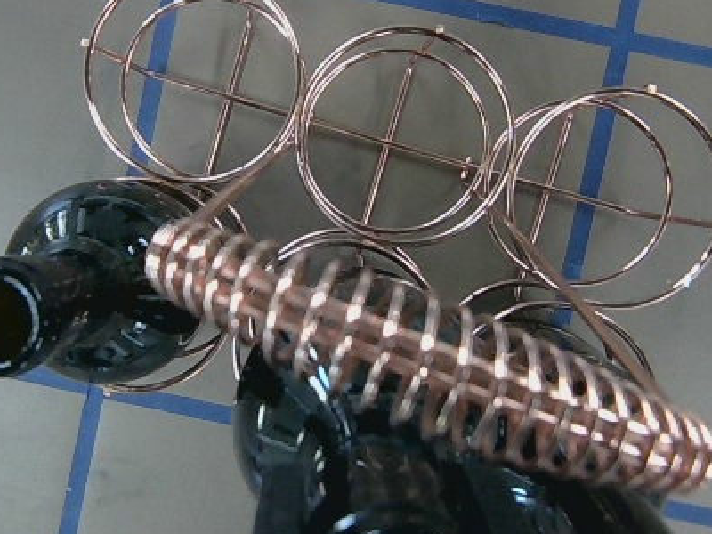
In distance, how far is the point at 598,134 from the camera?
0.434 metres

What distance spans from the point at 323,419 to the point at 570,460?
67mm

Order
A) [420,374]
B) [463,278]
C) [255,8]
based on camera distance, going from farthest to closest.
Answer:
[463,278] > [255,8] > [420,374]

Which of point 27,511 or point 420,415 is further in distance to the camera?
point 27,511

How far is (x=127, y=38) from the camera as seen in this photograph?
428 mm

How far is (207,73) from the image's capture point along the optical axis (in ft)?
1.410

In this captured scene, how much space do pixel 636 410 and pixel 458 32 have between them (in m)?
0.332

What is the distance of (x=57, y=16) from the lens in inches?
16.76

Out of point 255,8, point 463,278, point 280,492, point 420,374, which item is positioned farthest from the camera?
point 463,278

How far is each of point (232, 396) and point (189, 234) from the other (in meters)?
0.336

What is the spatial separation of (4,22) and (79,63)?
46 mm

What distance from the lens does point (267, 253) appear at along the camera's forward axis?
12.6 centimetres

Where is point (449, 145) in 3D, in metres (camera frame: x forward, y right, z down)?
(0.433, 0.049, -0.064)

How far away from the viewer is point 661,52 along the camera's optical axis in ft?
1.409

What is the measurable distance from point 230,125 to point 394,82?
0.090 m

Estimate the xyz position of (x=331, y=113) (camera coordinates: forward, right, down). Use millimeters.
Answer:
(431, -13, -82)

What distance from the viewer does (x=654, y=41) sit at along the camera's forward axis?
42.9 cm

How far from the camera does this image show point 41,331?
0.188 m

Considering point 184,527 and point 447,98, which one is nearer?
point 447,98

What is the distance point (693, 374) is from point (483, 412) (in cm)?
36.5

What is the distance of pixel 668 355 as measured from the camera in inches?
17.67

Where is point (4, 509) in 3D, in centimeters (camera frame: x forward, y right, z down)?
(46.0, -19.5, 13.5)

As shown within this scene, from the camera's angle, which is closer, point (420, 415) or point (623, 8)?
point (420, 415)
